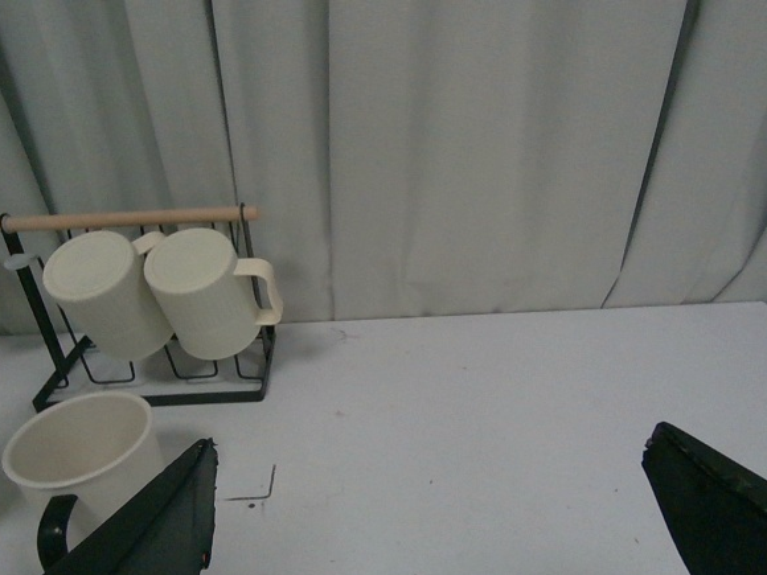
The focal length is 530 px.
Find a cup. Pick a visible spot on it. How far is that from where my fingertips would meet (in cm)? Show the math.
Where the fingertips would meet: pixel (408, 441), depth ≈ 10.0 cm
Cup: pixel (195, 271), depth ≈ 42.7 cm
Forward = object depth - fingertip depth = 42.7 - 10.0 = 32.7 cm
Right of the fingertips ≈ -14.7 cm
Down from the fingertips ≈ -6.5 cm
Total distance = √(forward² + right² + down²) = √(32.7² + (-14.7)² + (-6.5)²) = 36.4 cm
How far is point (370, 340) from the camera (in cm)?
61.8
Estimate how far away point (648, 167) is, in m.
0.544
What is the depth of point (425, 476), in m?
0.434
